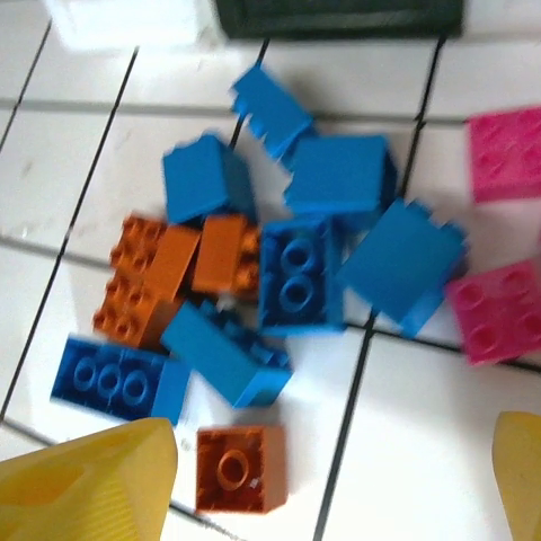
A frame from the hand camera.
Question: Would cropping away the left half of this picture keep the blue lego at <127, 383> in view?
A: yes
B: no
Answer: B

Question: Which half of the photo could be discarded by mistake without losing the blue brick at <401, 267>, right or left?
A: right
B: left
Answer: B

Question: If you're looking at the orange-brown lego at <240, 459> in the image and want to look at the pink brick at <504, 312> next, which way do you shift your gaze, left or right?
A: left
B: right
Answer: B

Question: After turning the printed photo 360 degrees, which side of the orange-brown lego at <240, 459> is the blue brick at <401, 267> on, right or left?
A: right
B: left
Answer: A

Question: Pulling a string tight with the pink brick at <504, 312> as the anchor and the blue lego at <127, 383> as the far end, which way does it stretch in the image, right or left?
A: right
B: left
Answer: B

